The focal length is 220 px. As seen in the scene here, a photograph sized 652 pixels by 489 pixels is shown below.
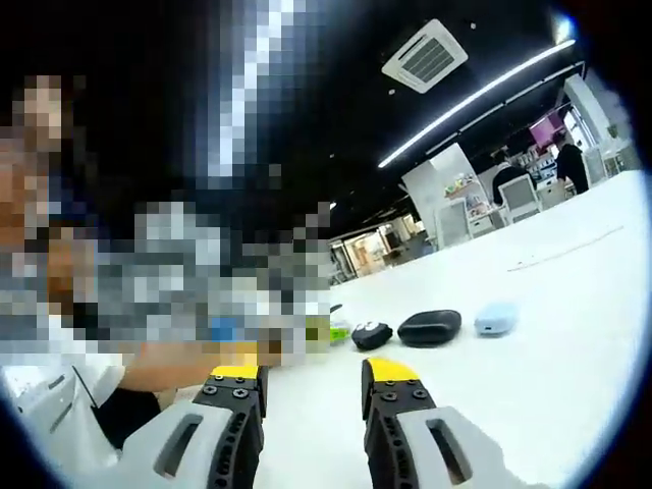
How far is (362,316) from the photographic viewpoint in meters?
0.503

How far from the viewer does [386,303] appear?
519mm

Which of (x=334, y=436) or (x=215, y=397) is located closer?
(x=215, y=397)

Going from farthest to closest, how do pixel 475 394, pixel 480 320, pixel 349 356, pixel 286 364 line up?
1. pixel 286 364
2. pixel 349 356
3. pixel 480 320
4. pixel 475 394

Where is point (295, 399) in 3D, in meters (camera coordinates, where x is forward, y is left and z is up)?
(0.223, 0.027, -0.175)

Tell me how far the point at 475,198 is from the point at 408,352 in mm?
3833

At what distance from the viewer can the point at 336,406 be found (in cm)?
18.1

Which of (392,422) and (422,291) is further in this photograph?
(422,291)

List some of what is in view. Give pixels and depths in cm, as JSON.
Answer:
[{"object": "light blue case", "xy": [494, 318], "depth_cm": 16.0}, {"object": "black oval case", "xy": [430, 326], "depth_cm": 22.5}]

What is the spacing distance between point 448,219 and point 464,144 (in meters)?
4.347

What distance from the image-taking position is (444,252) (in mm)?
878

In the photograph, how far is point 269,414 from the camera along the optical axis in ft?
0.661

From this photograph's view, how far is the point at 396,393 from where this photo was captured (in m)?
0.068

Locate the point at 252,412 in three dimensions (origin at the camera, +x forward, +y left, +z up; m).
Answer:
(0.059, 0.023, -0.055)

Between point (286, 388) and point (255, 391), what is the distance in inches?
9.16

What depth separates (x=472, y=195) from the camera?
288.4 centimetres

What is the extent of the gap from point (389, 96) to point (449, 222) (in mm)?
1939

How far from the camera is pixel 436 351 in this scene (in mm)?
200
